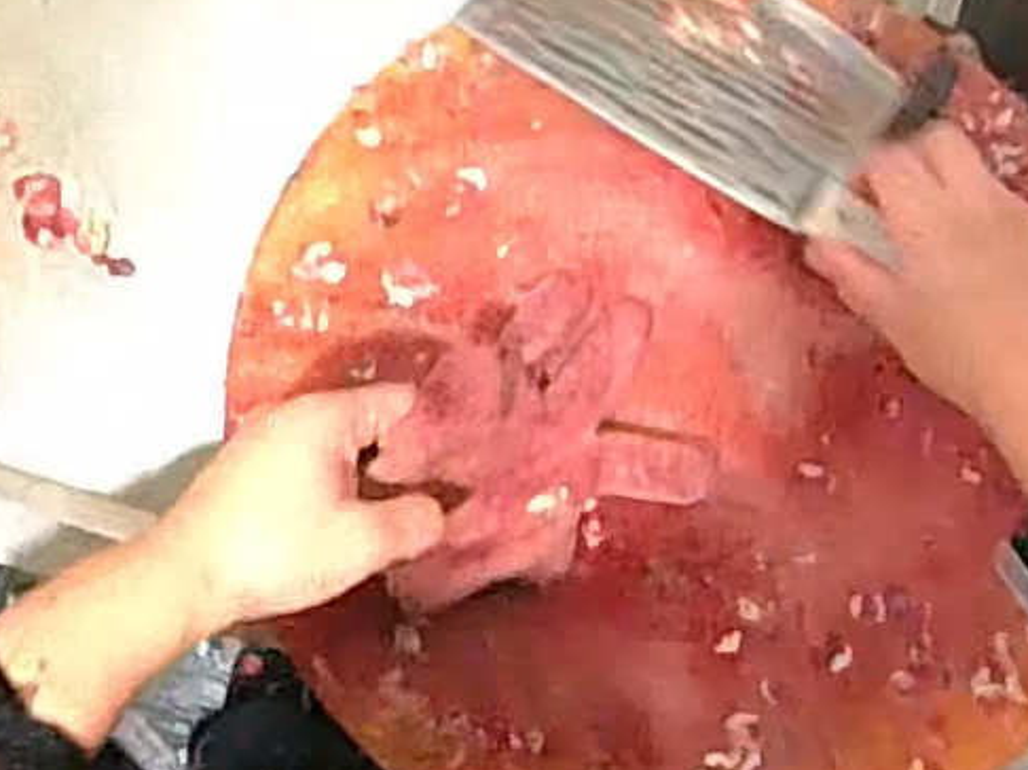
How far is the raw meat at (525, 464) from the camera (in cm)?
53.6
